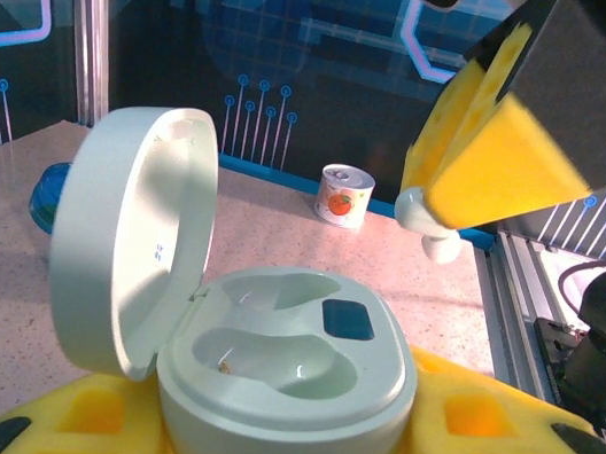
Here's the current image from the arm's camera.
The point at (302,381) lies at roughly 0.067 m from the camera.
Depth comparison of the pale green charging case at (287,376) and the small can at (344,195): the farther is the small can.
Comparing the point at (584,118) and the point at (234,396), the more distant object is the point at (584,118).
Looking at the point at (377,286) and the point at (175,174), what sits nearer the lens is the point at (175,174).
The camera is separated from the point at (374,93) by 0.669 m.
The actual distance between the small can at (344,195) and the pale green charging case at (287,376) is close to 0.545 m.
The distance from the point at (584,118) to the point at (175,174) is 0.107 m.
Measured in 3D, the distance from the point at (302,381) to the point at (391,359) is 0.015 m.
